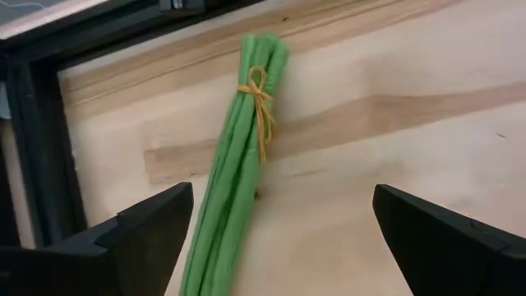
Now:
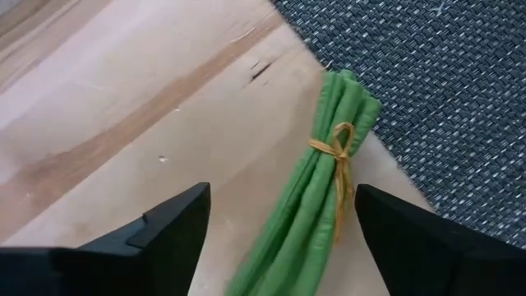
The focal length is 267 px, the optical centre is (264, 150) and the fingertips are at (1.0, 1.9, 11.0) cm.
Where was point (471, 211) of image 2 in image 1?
out of view
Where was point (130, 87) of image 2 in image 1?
[503, 63]
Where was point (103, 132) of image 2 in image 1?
[457, 93]
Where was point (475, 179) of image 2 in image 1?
out of view
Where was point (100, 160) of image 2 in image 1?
[444, 115]
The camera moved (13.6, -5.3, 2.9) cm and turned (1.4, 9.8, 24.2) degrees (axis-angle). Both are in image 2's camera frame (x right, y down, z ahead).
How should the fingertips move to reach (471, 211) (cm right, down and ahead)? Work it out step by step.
In image 1: out of view, so can't triangulate
Estimated depth ≈ 12.7 cm
Right of the camera ≈ 10.0 cm
Down from the camera ≈ 3.0 cm
Offset = (right, down, depth) − fingertips = (10.0, 3.0, 12.7) − (1.0, 1.9, 11.0) = (9.0, 1.1, 1.7) cm
Between the fingers? no
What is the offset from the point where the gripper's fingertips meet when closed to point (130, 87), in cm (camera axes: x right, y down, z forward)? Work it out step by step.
In image 1: (503, 63)
Lens distortion: small
Corrected for the turn = (503, 63) rotated by (-1.4, -9.8, -24.2) degrees = (384, 8)
Disparity in x = 384 − 130 = 254 px
Pixels from centre = 384 − 264 = 120 px
Depth = (focal length × move right − pixels from centre × move ahead) ÷ disparity = (267 × 13.6 − 120 × 2.9) ÷ 254 = (3631.2 − 348) ÷ 254 = 3283.2 ÷ 254 = 12.9 cm
Right of the camera = (x − centre x) × depth ÷ focal length = (130 − 264) × 12.9 ÷ 267 = -6.5 cm
Down from the camera = (y − centre y) × depth ÷ focal length = (87 − 150) × 12.9 ÷ 267 = -3.0 cm
Offset = (right, down, depth) − fingertips = (-6.5, -3.0, 12.9) − (1.0, 1.9, 11.0) = (-7.5, -4.9, 1.9) cm
Between the fingers? no
